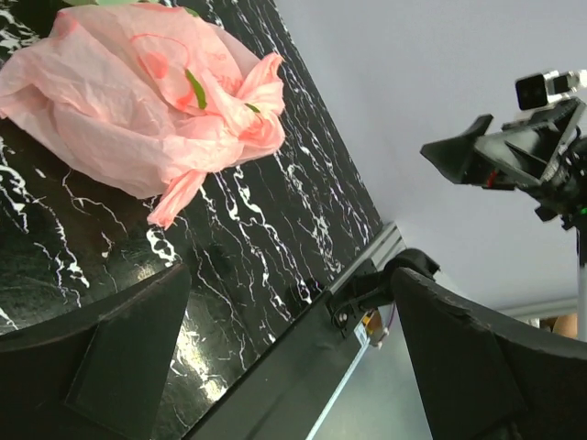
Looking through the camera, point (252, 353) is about 18 in away.
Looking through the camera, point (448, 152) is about 18 in away.
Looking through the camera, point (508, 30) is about 27 in away.
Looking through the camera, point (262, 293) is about 20 in away.
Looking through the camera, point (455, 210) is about 33 in away.
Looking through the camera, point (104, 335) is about 3 in away.
